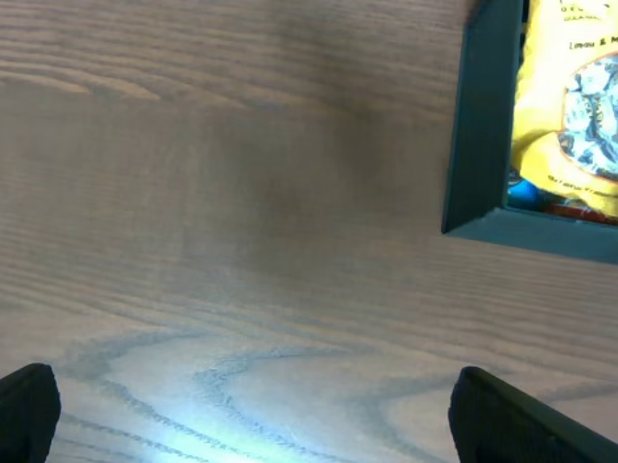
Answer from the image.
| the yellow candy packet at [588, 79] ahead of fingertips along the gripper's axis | 21 cm. |
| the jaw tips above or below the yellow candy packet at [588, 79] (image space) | Below. |
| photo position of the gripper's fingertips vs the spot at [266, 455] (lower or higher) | Higher. |
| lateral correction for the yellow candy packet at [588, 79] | Right. |
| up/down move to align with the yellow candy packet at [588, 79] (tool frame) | 4 cm up. |
